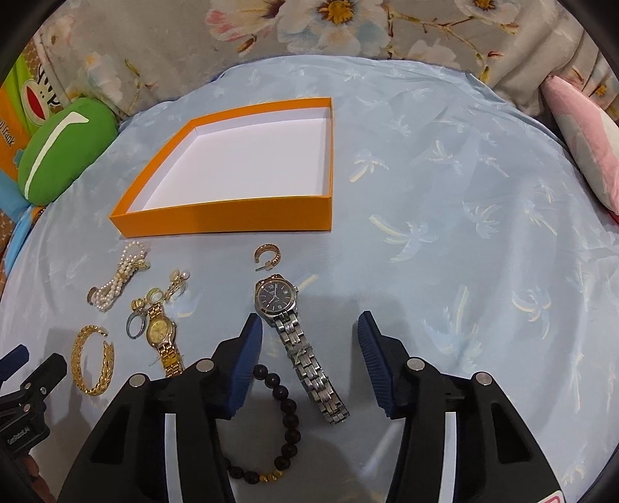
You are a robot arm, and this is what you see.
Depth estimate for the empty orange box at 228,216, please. About 159 mm
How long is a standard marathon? A standard marathon is about 42.2 kilometers long.
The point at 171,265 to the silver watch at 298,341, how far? About 116 mm
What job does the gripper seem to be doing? Putting jewelry into a box
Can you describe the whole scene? Watches, a beaded bracelet and other pieces of jewelry are spread out on a pale blue cloth with a leafy pattern. An open box with a white inside and orange sides sits behind them, and a black gripper reaches in from the bottom. Floral fabric and some colorful cushions are around the edges.
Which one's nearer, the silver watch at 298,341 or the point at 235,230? The silver watch at 298,341
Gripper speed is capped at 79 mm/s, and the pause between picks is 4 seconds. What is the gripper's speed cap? The gripper's speed is capped at 79 mm/s.
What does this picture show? A two-fingered black gripper is held over a light blue patterned cloth with jewelry, watches and an open box on it.
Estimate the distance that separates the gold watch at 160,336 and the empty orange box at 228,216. About 94 mm
